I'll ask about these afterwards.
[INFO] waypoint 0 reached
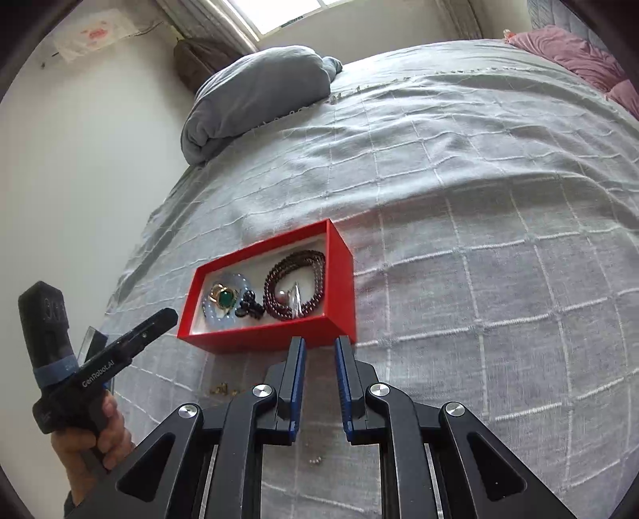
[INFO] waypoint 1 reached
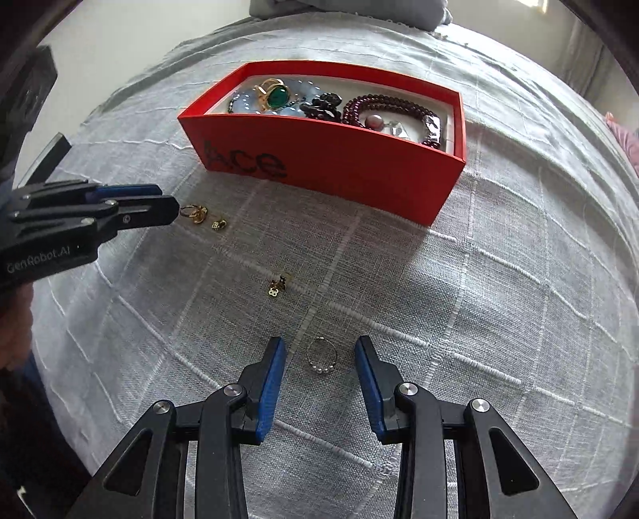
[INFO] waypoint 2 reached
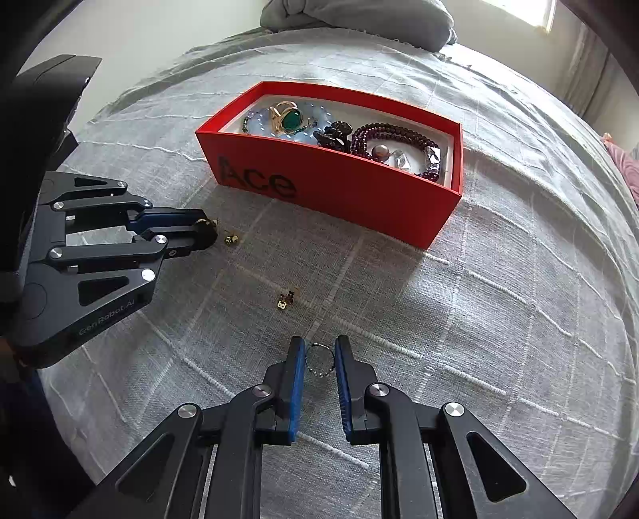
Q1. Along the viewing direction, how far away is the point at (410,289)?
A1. ~0.145 meters

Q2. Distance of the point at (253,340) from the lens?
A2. ~0.137 meters

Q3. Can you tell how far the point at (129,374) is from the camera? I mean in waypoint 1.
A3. ~0.119 meters

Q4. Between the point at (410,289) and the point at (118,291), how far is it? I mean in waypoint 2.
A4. ~0.156 meters

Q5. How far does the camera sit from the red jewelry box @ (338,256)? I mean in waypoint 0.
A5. ~0.206 meters

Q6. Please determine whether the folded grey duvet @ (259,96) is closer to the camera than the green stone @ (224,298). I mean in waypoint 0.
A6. no

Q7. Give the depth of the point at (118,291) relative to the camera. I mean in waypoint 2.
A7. ~0.078 meters

